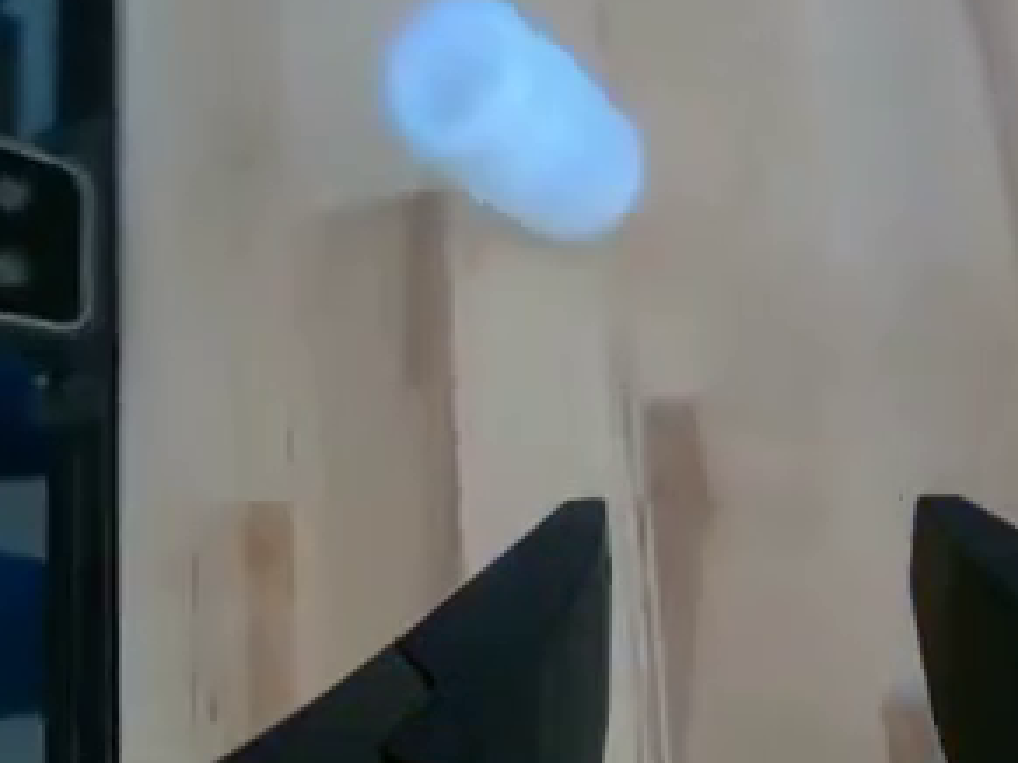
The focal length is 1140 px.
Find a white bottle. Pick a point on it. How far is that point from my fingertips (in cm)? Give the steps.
Where the fingertips would meet: pixel (783, 540), depth ~ 10.9 cm
White bottle: pixel (515, 124), depth ~ 19.8 cm
Forward = object depth - fingertip depth = 19.8 - 10.9 = 8.9 cm
Right of the fingertips ~ -3.8 cm
Down from the fingertips ~ -5.7 cm
Straight-line distance = sqrt(forward**2 + right**2 + down**2) = sqrt(8.9**2 + (-3.8)**2 + (-5.7)**2) = 11.2 cm
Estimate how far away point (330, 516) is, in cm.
26.1
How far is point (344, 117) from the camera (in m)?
0.274
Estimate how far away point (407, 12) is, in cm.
27.3
